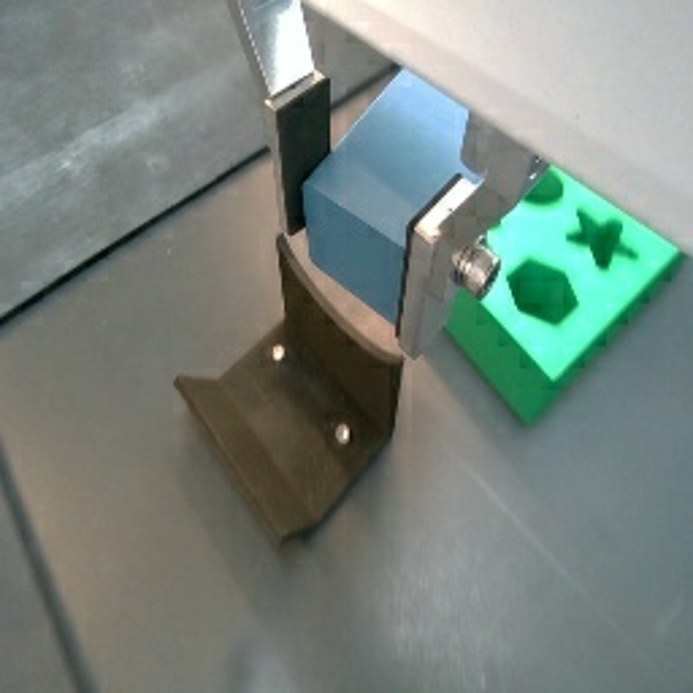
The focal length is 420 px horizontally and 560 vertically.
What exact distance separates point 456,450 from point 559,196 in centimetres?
20.6

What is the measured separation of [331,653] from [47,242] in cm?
35.8

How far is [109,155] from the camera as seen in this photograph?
405 millimetres

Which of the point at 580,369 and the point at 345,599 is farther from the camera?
the point at 580,369

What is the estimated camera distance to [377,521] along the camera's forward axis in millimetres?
288

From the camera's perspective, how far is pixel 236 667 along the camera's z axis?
0.815ft

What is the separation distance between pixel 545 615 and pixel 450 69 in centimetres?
26.9

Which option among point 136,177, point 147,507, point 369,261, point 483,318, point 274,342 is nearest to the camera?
point 369,261

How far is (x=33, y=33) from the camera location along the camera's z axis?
1.251ft

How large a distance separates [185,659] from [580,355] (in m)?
0.299

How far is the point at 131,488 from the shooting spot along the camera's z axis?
0.300 m

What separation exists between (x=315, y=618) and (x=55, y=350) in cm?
27.6

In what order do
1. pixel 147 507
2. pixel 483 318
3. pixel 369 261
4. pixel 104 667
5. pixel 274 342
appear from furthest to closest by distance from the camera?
pixel 274 342
pixel 483 318
pixel 147 507
pixel 104 667
pixel 369 261

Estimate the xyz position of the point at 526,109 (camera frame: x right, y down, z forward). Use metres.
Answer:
(0.030, -0.029, 0.068)

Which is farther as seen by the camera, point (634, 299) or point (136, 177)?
point (136, 177)

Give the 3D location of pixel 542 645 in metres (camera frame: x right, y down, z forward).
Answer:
(0.123, 0.135, 0.252)

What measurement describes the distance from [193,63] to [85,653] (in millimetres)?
412

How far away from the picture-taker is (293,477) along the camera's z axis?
295mm

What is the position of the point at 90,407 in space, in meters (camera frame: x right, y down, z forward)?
(-0.196, 0.036, 0.331)

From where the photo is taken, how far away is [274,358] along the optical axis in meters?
0.340

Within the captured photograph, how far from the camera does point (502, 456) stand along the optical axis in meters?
0.309

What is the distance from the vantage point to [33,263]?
0.376 metres

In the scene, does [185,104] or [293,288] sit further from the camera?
[185,104]
